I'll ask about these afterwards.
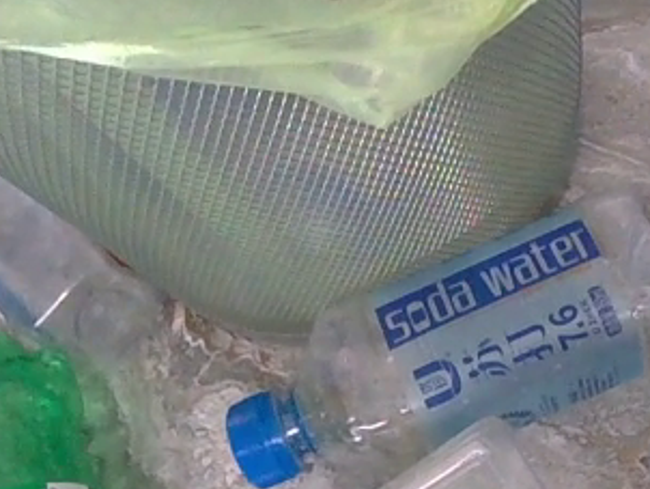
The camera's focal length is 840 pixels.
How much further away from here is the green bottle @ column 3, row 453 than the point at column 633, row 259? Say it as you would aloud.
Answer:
four centimetres
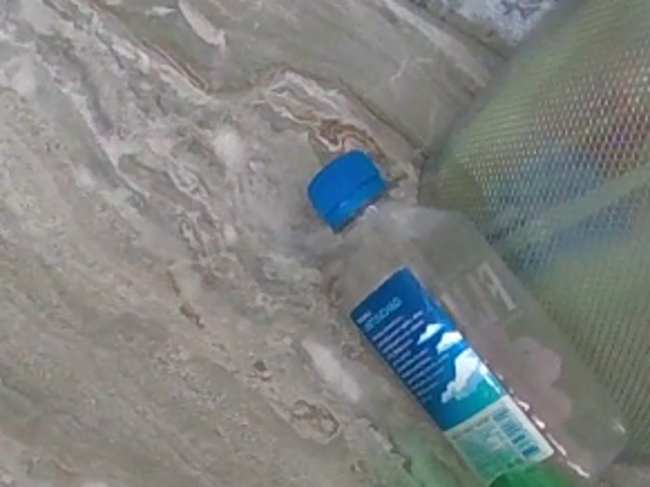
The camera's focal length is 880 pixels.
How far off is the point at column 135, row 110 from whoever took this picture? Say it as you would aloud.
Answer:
thirty-eight centimetres
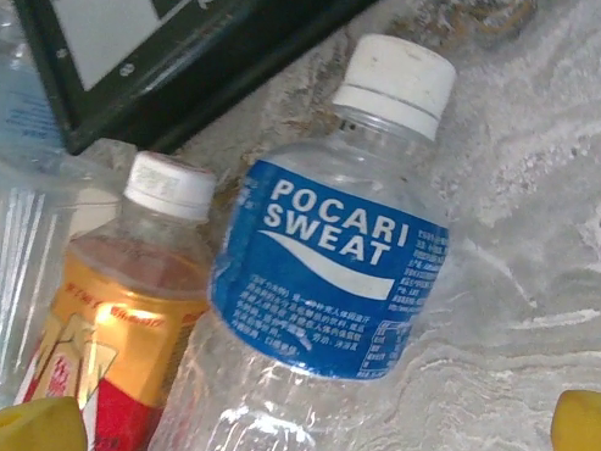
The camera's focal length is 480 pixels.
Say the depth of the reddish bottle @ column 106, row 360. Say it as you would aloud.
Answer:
sixteen centimetres
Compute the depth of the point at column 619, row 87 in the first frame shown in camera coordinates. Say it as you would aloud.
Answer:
thirty-six centimetres
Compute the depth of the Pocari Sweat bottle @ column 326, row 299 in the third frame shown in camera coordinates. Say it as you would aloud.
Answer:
twelve centimetres
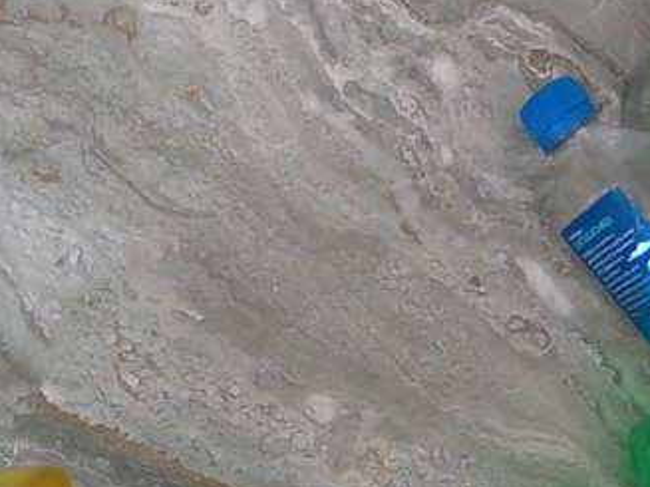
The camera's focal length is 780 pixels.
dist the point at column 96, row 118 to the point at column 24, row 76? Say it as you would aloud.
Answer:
three centimetres
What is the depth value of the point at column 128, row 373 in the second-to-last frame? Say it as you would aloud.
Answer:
sixteen centimetres
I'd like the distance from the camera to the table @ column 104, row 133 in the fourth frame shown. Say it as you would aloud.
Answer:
twenty-nine centimetres
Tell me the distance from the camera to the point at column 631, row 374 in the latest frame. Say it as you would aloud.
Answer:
thirty-two centimetres
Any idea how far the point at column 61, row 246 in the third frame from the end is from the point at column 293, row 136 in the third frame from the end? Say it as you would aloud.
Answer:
thirteen centimetres
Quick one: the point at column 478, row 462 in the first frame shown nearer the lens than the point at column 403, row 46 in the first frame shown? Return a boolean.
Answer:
false
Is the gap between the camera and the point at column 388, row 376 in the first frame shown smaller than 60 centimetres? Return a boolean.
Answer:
true
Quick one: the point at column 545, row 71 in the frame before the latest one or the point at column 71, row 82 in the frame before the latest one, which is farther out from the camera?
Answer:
the point at column 71, row 82 in the frame before the latest one
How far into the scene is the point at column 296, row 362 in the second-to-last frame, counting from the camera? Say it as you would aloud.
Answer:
twelve centimetres
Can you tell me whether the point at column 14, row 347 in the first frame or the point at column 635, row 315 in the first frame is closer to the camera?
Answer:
the point at column 635, row 315 in the first frame
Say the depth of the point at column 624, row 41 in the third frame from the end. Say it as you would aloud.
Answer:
thirty-three centimetres
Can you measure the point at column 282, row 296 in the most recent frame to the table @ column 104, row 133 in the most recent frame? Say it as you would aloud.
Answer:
nine centimetres
